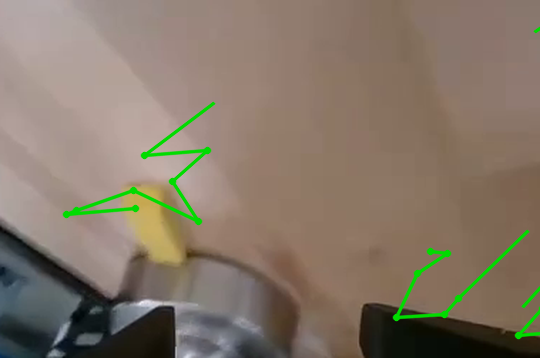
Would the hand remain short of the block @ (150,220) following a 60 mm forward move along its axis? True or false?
True.

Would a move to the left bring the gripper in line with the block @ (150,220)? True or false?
True.

